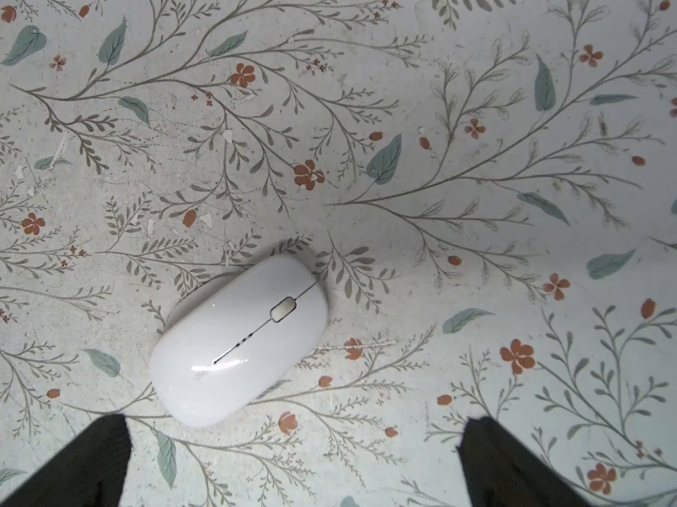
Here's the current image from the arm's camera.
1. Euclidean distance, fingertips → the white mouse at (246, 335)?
11.3 cm
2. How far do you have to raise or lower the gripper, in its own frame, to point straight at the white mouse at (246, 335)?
5.4 cm down
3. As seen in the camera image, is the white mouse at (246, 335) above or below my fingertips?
above
